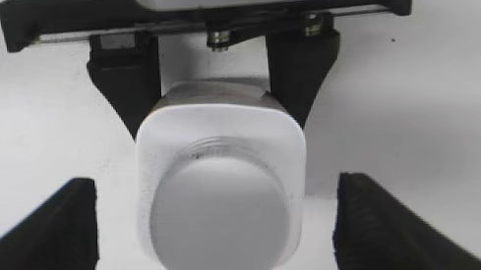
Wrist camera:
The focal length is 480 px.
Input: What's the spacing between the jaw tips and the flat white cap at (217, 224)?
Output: roughly 0.8 cm
